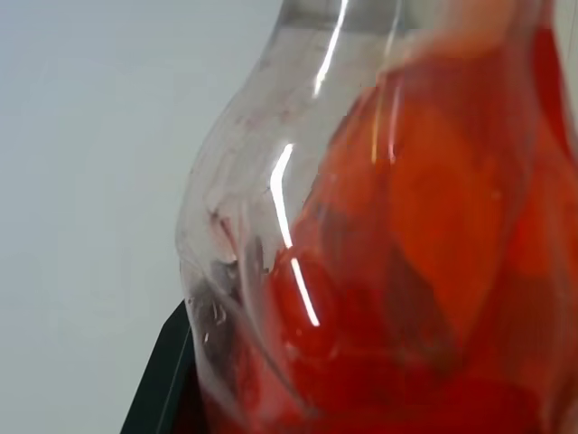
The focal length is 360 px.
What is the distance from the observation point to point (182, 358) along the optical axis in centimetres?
7.1

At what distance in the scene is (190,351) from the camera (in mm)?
81

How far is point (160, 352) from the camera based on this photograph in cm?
6.5

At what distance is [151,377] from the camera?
6.3 centimetres

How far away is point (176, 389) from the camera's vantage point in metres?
0.069
